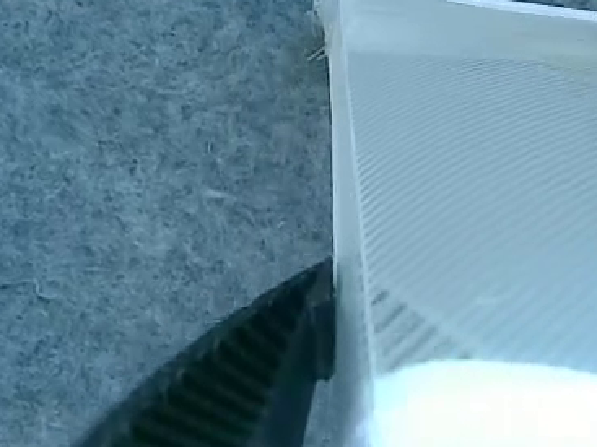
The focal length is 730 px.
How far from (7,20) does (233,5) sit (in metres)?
0.09

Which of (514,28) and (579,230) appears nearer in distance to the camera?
(579,230)

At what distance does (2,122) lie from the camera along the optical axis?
28.7 centimetres

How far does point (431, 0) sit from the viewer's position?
0.801 ft

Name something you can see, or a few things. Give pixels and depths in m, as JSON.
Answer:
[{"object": "pouch", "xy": [570, 210], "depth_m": 0.196}]

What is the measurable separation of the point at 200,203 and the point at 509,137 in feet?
0.43

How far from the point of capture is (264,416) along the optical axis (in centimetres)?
10.2

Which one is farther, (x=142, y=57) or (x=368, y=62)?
(x=142, y=57)

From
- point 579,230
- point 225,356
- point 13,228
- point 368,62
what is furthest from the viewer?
point 13,228

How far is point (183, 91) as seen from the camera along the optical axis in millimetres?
297

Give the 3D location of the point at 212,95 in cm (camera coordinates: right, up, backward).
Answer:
(-3.5, 5.2, -29.7)

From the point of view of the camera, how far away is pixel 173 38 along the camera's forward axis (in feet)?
0.96

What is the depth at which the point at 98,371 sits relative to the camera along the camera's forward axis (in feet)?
0.96

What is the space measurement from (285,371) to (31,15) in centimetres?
22.4

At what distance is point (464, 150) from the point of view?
20.8 centimetres

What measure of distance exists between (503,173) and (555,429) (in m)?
0.12

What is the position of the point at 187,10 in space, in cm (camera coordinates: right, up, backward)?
(-4.4, 8.5, -29.4)

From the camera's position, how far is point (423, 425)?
0.306 feet
